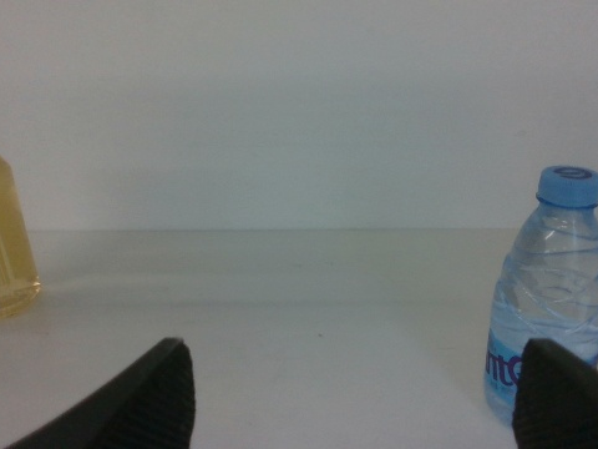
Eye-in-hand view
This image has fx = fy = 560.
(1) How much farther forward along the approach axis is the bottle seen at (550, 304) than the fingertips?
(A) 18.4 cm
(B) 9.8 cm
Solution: (A) 18.4 cm
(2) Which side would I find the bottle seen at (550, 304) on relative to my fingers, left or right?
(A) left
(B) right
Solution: (B) right
